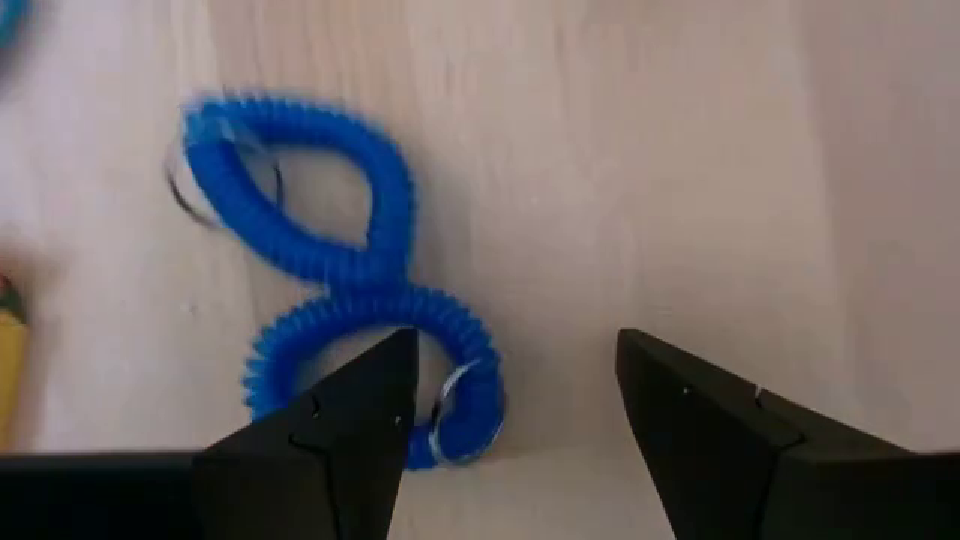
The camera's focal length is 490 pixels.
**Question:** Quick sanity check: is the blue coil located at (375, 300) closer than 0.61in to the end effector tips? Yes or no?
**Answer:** no

